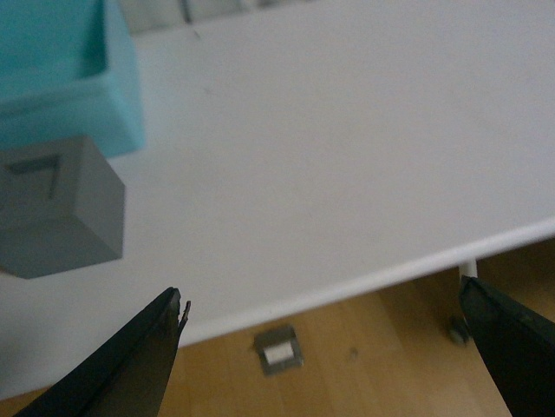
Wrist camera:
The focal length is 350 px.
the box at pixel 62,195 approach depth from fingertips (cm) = 19.9
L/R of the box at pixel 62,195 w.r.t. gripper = left
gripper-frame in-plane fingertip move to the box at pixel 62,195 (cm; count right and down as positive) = -20.3, 7.2
